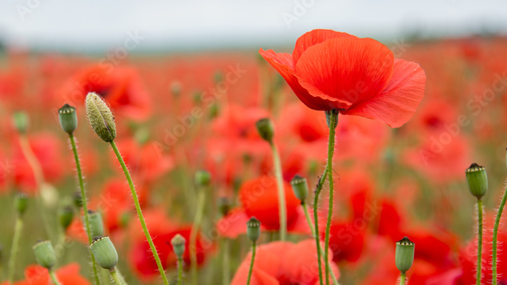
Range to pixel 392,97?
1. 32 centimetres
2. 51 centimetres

1. 32 centimetres

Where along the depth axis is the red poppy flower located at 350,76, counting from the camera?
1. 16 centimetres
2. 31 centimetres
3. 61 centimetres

2. 31 centimetres

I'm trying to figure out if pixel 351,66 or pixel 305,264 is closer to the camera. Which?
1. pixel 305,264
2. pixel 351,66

2. pixel 351,66

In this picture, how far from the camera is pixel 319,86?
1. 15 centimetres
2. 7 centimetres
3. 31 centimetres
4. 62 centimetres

3. 31 centimetres

